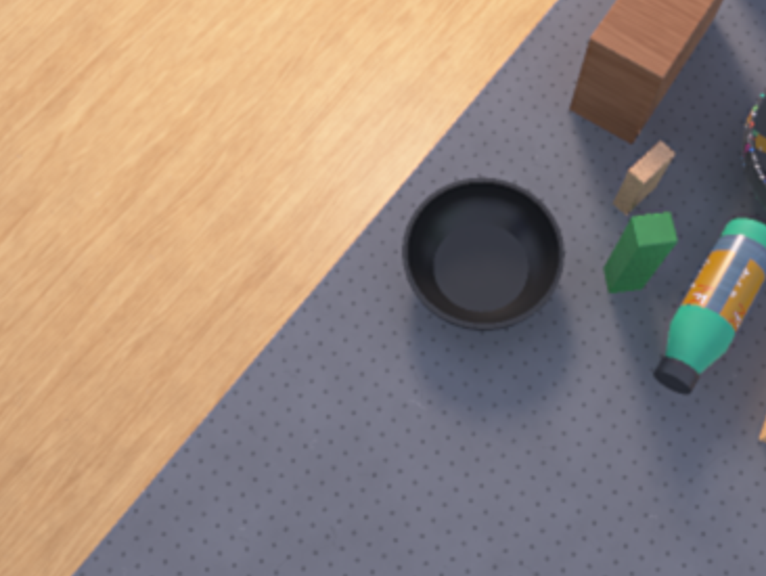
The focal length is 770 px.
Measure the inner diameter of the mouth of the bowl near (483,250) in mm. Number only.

113

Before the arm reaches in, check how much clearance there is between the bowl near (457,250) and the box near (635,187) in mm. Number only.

60

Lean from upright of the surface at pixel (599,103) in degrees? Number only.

0

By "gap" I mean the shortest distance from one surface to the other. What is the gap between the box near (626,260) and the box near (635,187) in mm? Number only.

42

